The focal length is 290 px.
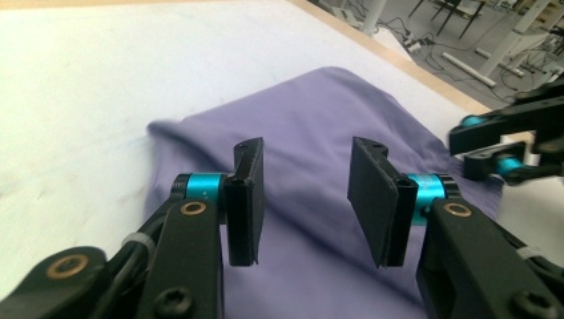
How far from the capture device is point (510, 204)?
0.825ft

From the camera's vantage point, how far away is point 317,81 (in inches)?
10.94

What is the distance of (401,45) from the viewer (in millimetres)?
2167

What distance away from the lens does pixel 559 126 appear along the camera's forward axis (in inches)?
7.71

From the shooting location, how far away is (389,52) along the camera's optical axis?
0.463m

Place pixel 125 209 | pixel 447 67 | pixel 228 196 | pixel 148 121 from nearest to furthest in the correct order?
pixel 228 196, pixel 125 209, pixel 148 121, pixel 447 67

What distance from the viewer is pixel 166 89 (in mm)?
239

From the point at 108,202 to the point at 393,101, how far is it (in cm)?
24.9

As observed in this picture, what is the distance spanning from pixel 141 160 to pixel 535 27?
3182 mm

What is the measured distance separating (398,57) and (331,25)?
4.68 inches

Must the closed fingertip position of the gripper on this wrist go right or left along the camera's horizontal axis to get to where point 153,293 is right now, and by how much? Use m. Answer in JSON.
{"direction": "left", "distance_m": 0.031}

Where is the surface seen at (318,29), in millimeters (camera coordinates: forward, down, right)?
(426, -192, 54)

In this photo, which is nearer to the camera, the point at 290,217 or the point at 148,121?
the point at 290,217

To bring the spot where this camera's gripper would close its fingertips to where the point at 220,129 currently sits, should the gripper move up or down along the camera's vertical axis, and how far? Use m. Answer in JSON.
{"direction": "up", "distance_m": 0.029}

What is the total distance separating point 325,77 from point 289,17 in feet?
0.650

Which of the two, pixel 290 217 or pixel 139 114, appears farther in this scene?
pixel 139 114

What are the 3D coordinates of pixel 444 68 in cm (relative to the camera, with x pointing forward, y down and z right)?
(228.9, -72.6, 129.9)

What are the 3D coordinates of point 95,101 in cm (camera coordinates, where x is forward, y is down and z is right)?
(20.8, -4.2, -13.6)

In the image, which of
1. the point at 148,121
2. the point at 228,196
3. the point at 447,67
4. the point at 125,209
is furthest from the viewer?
the point at 447,67

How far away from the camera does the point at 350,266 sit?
0.166 meters

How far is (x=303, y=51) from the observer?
360 millimetres

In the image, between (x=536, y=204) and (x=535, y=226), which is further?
(x=536, y=204)

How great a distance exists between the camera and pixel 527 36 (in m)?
2.159

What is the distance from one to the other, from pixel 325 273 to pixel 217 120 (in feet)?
0.428

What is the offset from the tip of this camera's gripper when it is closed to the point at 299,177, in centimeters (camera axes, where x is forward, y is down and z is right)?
(7.6, 0.4, 0.2)

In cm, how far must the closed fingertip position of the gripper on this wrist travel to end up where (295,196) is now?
6.8

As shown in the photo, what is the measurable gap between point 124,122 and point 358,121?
184mm
